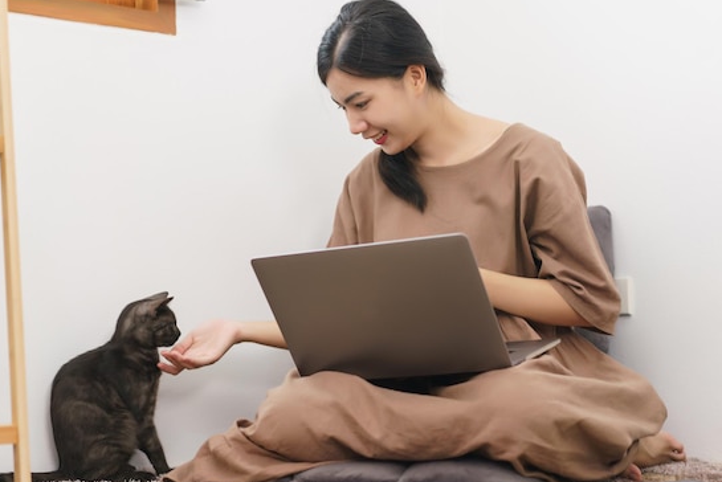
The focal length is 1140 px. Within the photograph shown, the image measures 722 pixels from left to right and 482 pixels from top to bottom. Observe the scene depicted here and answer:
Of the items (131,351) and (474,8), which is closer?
(131,351)

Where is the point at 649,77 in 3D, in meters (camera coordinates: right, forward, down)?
(0.56, 2.20, -0.31)

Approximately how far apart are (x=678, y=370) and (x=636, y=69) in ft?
1.92

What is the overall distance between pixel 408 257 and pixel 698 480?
0.62 metres

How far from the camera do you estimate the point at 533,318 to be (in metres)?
1.94

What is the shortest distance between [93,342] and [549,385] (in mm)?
848

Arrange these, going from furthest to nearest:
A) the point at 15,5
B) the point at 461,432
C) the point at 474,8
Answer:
the point at 474,8
the point at 15,5
the point at 461,432

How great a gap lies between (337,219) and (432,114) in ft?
0.99

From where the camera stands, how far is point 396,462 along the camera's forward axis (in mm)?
1770

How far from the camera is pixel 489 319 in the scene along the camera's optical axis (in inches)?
66.2

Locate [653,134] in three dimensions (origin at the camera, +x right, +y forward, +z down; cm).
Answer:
(56, 218, -20)

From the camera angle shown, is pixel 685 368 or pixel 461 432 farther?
pixel 685 368

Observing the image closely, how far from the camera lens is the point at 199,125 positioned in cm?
224

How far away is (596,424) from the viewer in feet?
5.64

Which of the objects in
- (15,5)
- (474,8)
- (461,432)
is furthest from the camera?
(474,8)

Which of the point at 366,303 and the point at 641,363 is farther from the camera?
the point at 641,363

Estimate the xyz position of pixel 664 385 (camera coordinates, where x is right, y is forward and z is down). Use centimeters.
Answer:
(57, 216, 27)

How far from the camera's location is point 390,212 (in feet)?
6.91

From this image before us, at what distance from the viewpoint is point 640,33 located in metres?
2.22

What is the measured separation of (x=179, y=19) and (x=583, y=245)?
0.91 metres

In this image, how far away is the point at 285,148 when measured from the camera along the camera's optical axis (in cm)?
237

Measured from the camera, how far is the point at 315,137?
2426mm

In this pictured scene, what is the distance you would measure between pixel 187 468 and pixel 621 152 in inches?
41.2
